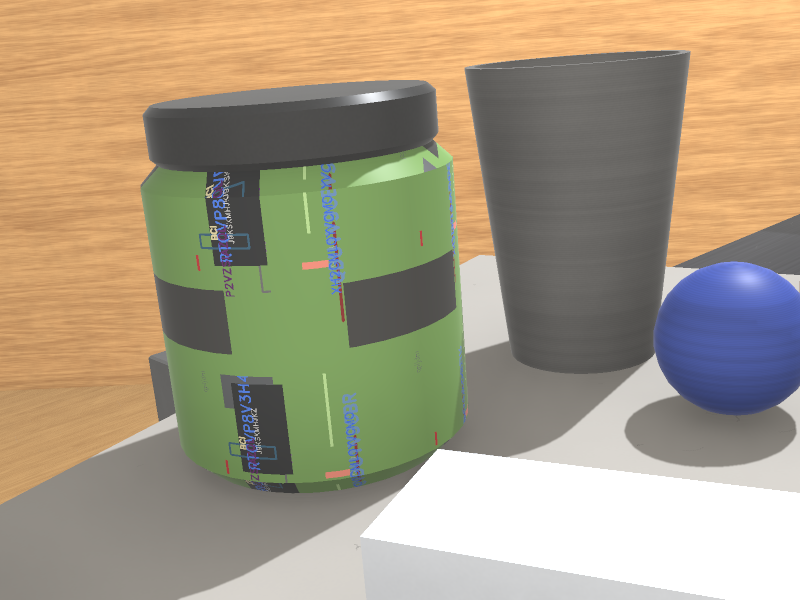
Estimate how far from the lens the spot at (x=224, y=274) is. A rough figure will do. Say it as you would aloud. Twenty-two centimetres.
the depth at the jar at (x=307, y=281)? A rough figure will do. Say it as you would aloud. Twenty-two centimetres.
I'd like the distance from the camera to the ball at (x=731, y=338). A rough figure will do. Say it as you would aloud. Twenty-four centimetres.
